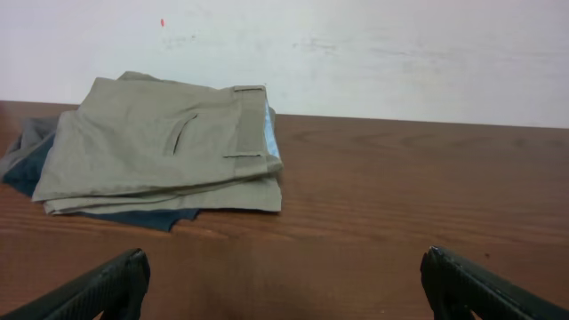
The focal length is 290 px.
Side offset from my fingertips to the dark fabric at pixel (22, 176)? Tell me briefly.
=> Looks like 13.1 inches to the left.
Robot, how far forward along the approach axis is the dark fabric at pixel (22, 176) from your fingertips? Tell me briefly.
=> Something like 9.6 inches.
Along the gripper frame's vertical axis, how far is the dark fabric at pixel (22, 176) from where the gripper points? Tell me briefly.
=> Go 4.1 inches down.
